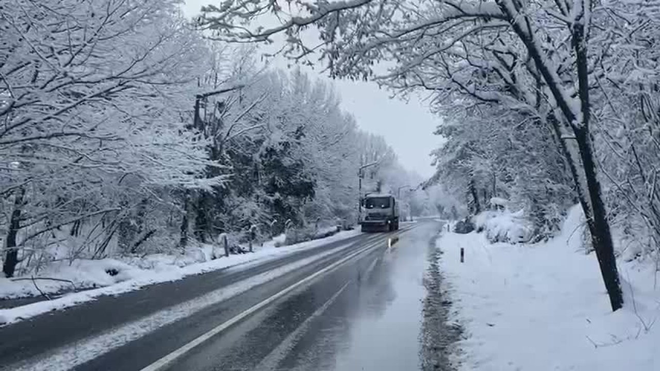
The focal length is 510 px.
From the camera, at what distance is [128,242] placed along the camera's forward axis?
1905 centimetres

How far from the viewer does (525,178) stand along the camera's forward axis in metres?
19.9

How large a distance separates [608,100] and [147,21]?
948 centimetres

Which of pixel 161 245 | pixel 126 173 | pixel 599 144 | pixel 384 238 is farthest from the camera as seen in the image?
pixel 384 238

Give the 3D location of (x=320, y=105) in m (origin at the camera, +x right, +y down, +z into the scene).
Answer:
(-0.95, -7.96, 51.16)

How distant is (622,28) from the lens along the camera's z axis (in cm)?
689

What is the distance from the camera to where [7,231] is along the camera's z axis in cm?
1232

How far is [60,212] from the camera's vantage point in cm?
1344

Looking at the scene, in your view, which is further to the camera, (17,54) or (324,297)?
(324,297)

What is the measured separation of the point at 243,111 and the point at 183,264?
13.6 m

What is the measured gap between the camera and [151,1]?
37.8 feet

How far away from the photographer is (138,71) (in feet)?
35.2

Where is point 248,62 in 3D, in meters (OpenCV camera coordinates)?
(-4.71, -7.13, 29.69)

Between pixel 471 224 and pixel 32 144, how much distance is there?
37247 millimetres

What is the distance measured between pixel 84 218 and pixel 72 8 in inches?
298

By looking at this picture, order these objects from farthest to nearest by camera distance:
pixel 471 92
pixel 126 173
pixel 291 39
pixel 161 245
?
1. pixel 161 245
2. pixel 126 173
3. pixel 471 92
4. pixel 291 39

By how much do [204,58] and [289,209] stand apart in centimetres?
1801

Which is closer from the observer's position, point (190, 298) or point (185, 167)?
point (190, 298)

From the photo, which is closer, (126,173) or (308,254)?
(126,173)

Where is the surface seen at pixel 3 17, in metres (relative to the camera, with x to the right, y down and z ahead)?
(-5.36, -2.76, 8.41)

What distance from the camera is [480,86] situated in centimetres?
1119

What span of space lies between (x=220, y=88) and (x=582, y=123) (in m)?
23.1

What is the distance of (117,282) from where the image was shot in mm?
13633
